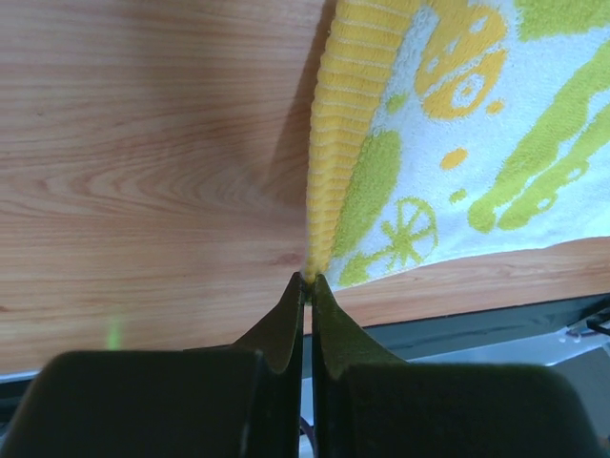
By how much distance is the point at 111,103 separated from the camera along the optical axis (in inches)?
3.81

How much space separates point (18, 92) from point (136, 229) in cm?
6.2

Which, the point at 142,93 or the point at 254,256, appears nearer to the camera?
the point at 142,93

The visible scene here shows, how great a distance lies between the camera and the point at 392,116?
12.0cm

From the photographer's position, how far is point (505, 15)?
0.330 feet

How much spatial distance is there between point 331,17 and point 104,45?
0.177ft

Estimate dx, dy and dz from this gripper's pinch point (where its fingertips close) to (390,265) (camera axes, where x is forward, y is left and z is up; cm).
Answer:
(3.8, -4.1, 0.3)

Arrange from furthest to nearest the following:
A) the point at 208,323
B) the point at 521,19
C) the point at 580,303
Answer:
the point at 580,303
the point at 208,323
the point at 521,19

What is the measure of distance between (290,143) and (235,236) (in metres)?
0.054

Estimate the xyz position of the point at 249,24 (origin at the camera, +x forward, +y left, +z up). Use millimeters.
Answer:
(88, 15, 49)

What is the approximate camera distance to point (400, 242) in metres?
0.178

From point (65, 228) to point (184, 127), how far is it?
6.3cm

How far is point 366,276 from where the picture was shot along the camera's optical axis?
18.3cm

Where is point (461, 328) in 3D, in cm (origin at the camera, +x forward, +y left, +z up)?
(38.2, -15.5, -10.0)

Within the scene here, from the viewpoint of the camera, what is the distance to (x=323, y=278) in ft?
0.452

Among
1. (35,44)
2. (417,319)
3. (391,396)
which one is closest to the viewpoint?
(391,396)

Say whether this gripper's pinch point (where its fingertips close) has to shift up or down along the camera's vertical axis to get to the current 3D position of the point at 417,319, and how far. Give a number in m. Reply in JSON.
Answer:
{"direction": "down", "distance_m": 0.056}

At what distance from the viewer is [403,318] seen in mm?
314

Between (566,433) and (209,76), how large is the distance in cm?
10.0

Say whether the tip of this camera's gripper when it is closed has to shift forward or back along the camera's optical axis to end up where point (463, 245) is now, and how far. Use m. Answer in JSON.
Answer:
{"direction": "forward", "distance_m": 0.051}

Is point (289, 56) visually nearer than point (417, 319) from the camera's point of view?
Yes

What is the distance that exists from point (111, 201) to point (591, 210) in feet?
0.771

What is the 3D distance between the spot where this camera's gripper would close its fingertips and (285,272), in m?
0.051

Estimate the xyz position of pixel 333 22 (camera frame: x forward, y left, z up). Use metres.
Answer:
(0.092, -0.005, 0.052)

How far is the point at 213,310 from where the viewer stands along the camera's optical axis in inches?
8.55

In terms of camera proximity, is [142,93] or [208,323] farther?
[208,323]

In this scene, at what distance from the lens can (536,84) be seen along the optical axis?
0.404 ft
